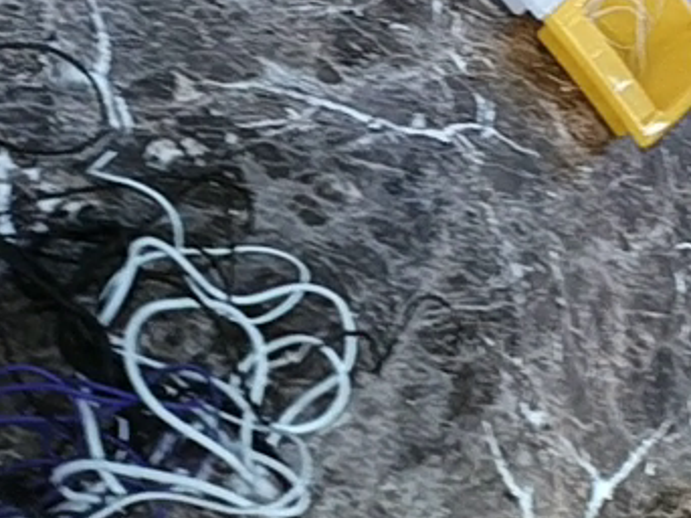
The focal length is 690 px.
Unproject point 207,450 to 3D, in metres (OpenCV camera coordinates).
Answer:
(-0.047, 0.067, 0.234)

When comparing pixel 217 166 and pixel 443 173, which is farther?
pixel 443 173

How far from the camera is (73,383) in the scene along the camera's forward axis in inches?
8.57

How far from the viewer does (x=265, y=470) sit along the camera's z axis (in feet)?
0.806

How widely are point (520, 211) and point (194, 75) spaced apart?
0.204 metres

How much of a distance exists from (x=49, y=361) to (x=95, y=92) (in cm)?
11.4

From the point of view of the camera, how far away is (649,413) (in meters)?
0.411

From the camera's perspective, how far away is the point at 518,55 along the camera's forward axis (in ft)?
1.541

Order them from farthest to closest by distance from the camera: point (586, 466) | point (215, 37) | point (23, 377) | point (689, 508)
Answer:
1. point (689, 508)
2. point (586, 466)
3. point (215, 37)
4. point (23, 377)

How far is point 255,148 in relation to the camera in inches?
11.85

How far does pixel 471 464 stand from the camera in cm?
30.9

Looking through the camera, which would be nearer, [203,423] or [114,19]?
[203,423]

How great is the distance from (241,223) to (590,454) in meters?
0.233

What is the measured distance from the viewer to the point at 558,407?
0.358 meters

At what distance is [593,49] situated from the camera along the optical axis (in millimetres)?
462

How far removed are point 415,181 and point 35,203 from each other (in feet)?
0.628

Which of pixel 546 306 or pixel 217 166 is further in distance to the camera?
pixel 546 306

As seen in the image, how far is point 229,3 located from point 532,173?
0.210 meters

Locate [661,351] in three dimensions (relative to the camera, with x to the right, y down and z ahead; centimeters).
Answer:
(21.9, 6.2, 44.4)

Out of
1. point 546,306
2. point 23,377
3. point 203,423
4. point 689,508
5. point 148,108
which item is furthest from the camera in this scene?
point 689,508

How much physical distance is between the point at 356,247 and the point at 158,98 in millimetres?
110

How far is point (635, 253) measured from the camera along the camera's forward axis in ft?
1.530

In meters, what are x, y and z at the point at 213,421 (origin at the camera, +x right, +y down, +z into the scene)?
(-0.046, 0.058, 0.237)
